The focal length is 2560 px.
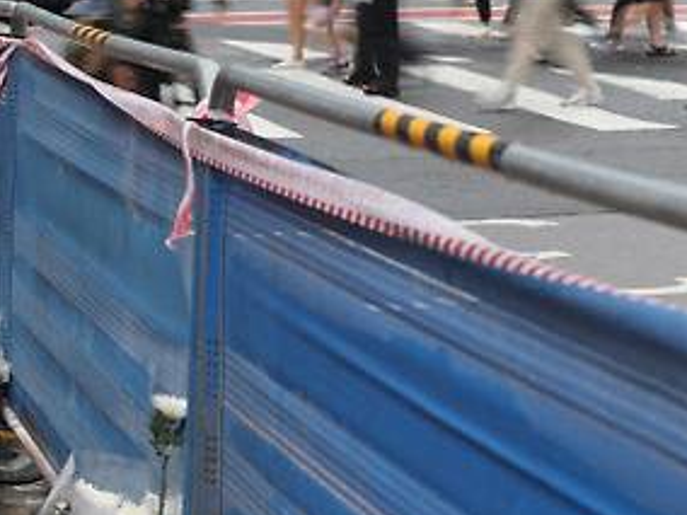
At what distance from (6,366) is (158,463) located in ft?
8.05

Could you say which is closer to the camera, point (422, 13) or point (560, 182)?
point (560, 182)

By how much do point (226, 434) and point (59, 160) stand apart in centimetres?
208

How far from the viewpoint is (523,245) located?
43.2 feet

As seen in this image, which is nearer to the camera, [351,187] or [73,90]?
[351,187]

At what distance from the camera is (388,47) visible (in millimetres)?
21578

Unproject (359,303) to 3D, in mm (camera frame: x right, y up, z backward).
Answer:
(25, -74, -4148)

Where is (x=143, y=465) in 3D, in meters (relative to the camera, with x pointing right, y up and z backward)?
(-0.44, -0.46, -5.62)

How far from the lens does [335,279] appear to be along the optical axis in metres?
4.28

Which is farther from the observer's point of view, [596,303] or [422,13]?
[422,13]

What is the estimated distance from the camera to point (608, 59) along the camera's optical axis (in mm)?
25546

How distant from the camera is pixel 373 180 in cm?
1574

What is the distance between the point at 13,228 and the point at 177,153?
235cm

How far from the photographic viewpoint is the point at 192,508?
518cm

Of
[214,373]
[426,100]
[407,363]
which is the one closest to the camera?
[407,363]

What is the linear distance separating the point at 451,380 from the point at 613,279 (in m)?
8.53

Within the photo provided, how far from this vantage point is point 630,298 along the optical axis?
120 inches

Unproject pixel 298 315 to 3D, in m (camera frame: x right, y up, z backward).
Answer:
(-0.08, -0.10, -4.51)

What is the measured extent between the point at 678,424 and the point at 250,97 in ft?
8.02

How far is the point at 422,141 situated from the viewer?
3.96m

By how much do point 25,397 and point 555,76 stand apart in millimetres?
16499

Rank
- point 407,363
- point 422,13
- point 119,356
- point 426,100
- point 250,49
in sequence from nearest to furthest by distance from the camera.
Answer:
point 407,363, point 119,356, point 426,100, point 250,49, point 422,13

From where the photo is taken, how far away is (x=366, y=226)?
4.06 meters
